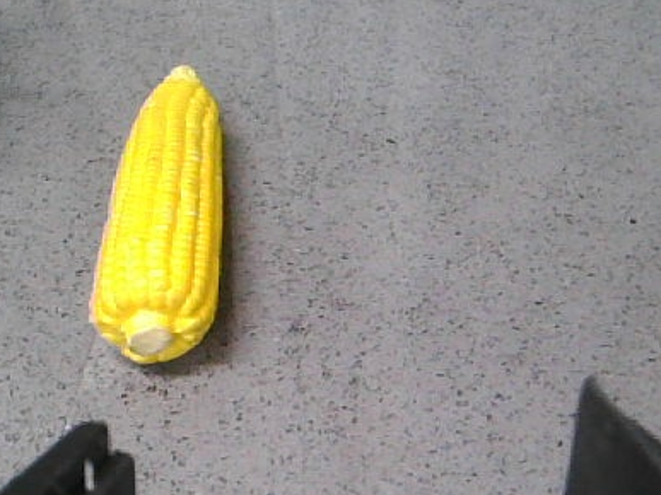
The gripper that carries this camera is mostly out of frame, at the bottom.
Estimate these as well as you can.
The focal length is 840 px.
fingertips—the corn seen at (154, 292) distance? Tell me briefly.
=> Roughly 206 millimetres.
